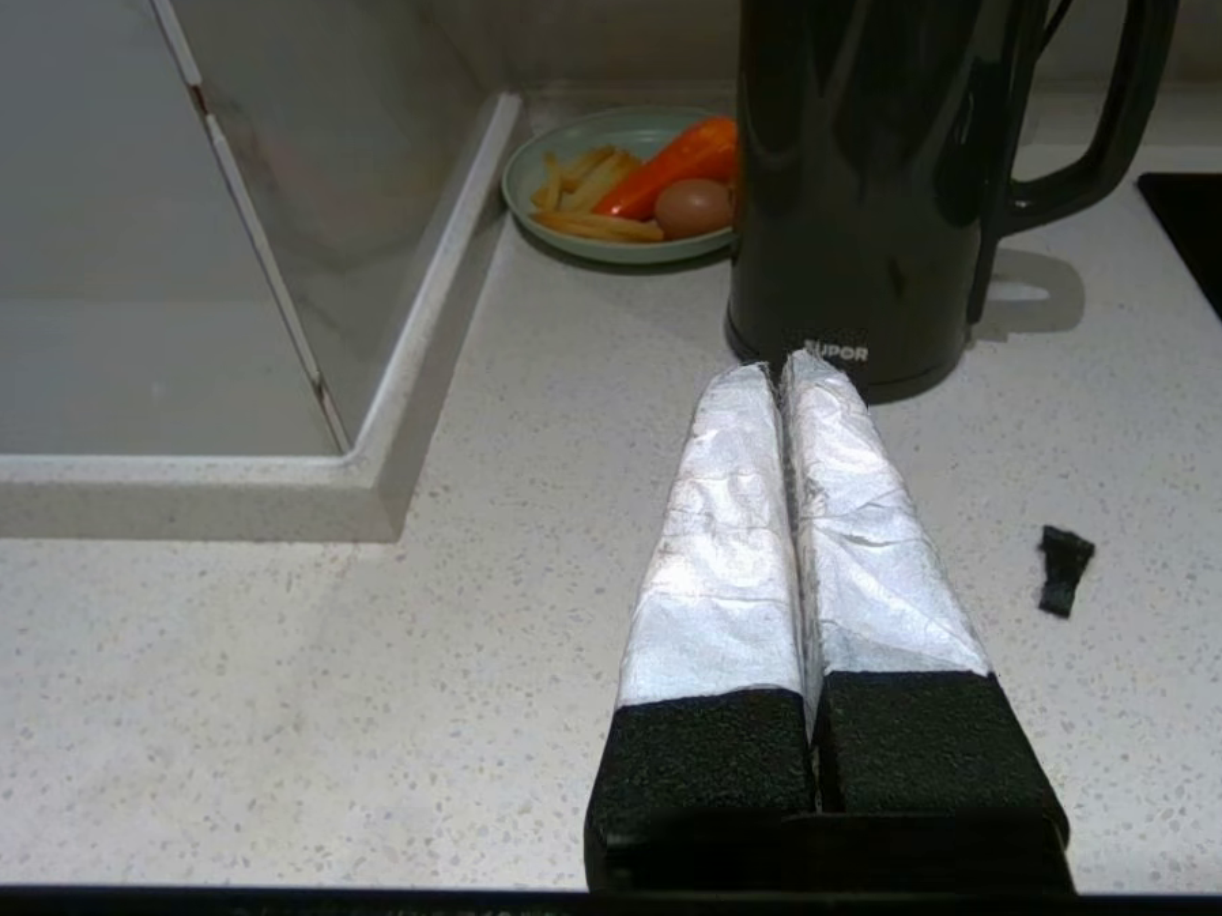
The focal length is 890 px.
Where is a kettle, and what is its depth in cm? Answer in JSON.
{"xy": [890, 19], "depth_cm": 34.8}
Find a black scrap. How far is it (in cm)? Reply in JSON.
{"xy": [1066, 550], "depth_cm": 41.2}
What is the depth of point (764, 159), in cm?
41.9
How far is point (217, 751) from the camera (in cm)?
34.7
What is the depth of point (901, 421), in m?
0.477
